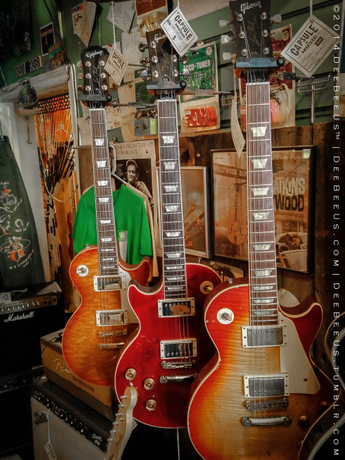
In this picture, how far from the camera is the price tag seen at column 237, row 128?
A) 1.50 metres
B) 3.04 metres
A) 1.50 metres
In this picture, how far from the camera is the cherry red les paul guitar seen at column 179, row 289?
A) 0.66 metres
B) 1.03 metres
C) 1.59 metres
C) 1.59 metres
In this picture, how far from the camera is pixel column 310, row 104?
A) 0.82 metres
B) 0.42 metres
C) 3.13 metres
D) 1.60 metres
D) 1.60 metres
